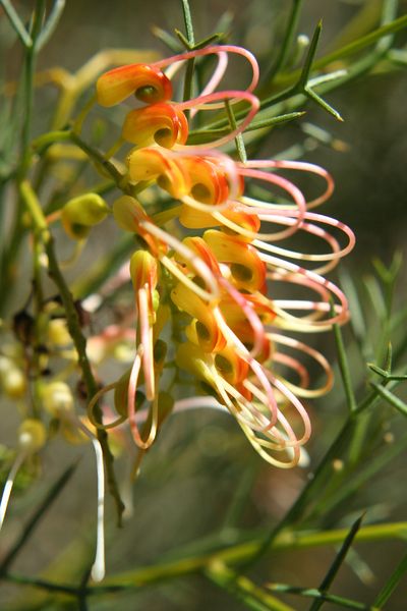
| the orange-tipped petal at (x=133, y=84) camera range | 172mm |
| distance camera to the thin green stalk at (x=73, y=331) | 170mm |
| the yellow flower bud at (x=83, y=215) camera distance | 177mm |
